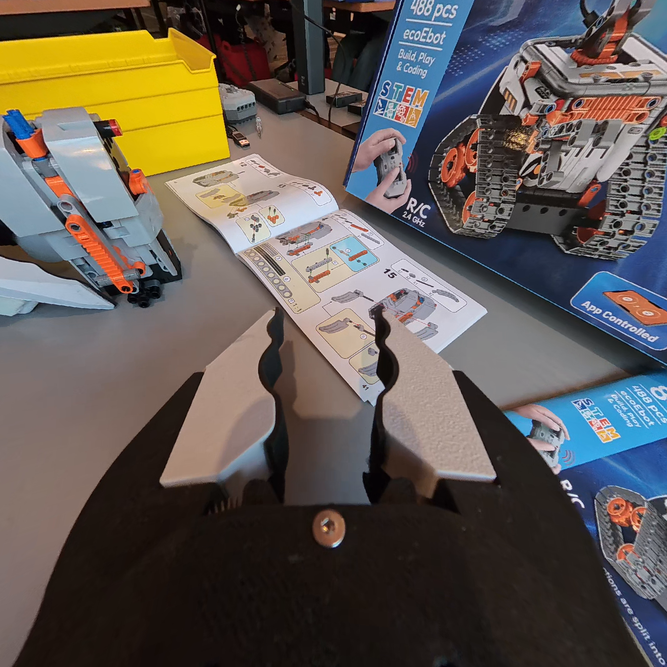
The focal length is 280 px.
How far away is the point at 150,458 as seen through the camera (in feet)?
0.22

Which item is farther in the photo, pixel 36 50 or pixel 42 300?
pixel 36 50

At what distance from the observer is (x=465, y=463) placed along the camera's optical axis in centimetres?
6.5

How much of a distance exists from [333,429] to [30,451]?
0.564 feet

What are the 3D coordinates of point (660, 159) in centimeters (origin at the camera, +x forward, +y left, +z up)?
(14.6, -17.1, 9.1)

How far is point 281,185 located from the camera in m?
0.32

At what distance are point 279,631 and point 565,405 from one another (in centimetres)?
19.5

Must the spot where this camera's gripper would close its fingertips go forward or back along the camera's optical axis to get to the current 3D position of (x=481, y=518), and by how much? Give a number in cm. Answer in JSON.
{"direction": "back", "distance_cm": 9.8}

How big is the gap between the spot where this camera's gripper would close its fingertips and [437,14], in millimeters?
229

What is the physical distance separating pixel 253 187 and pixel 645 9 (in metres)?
0.31

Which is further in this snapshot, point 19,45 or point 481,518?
point 19,45

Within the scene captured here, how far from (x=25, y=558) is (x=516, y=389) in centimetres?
27.5

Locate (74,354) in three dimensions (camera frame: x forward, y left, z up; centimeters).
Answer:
(19.7, 18.2, -1.5)

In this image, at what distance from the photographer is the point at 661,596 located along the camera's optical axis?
12.0cm

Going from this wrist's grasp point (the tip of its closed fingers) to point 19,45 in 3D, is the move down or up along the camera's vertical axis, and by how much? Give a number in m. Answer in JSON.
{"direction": "up", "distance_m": 0.346}

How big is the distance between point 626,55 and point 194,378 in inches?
10.20

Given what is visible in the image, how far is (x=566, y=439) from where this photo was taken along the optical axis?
15.7 cm

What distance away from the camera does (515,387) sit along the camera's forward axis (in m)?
0.18

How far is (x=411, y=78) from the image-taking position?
0.22m

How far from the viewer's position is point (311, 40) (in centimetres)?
49.6

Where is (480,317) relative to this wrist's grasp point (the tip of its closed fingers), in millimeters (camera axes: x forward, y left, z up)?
(64, -115, -1)

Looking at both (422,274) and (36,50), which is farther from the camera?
(36,50)

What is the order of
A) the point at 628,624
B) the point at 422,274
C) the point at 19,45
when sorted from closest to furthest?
the point at 628,624 < the point at 422,274 < the point at 19,45

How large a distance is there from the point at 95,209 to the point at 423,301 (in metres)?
0.22

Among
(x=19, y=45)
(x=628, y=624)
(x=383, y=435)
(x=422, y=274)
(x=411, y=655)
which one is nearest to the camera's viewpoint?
(x=411, y=655)

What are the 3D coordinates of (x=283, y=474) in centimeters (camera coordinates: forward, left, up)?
(15.0, 2.7, -7.5)

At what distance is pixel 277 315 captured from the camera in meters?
0.13
